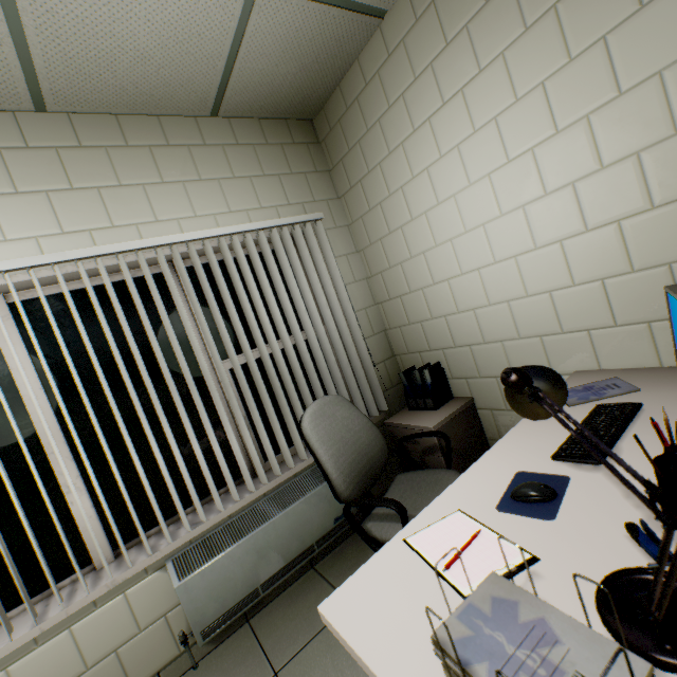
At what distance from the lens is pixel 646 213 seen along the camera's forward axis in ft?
4.88

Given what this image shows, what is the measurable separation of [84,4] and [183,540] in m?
2.68

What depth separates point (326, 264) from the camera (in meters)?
2.82

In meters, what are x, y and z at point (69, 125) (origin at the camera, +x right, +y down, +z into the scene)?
(-1.60, -1.27, 2.01)

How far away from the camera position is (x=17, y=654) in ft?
5.32

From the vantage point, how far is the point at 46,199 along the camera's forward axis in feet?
6.26

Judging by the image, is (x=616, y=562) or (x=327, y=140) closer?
(x=616, y=562)

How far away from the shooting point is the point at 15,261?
171cm

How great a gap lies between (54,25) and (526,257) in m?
2.58

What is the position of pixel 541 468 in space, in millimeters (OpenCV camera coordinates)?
(724, 463, 1209)

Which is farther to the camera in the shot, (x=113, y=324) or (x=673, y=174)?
(x=113, y=324)

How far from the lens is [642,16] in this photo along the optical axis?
132cm

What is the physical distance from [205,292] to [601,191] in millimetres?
2219

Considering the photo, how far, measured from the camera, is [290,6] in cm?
184

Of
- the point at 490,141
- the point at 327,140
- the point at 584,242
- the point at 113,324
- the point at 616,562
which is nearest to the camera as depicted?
the point at 616,562

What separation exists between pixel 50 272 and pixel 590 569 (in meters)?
2.58

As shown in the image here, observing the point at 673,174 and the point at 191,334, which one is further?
the point at 191,334

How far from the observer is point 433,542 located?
104 cm

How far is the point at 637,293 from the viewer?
160 centimetres

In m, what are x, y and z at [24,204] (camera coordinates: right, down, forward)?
(-1.72, -0.73, 1.86)

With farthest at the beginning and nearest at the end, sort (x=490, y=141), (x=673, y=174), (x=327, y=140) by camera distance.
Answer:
(x=327, y=140), (x=490, y=141), (x=673, y=174)

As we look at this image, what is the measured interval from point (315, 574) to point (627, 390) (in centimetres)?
218

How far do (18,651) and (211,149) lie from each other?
3.05 m
